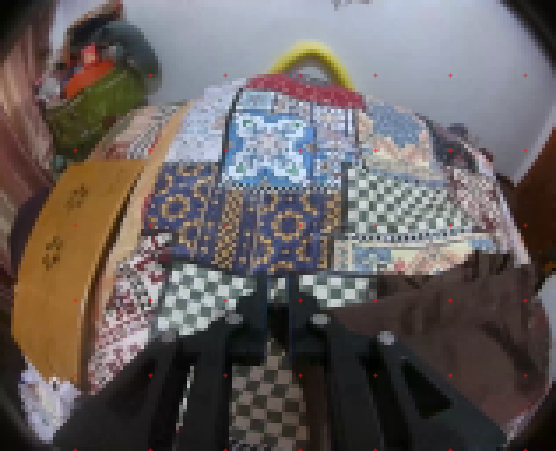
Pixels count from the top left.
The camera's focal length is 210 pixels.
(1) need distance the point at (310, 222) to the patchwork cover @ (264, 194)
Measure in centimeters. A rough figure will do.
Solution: Roughly 8 cm.
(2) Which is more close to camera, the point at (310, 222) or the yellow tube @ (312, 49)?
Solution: The point at (310, 222).
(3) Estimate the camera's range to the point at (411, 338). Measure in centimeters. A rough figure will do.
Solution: Roughly 14 cm.
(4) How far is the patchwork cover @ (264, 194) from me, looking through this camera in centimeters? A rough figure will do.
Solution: Roughly 29 cm.
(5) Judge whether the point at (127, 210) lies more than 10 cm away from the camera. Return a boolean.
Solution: True
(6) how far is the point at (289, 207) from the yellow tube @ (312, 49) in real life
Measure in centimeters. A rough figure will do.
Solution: Roughly 98 cm.
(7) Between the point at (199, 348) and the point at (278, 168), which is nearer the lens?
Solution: The point at (199, 348).
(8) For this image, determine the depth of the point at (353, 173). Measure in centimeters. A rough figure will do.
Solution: Roughly 27 cm.
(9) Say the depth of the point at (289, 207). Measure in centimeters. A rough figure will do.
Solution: Roughly 28 cm.
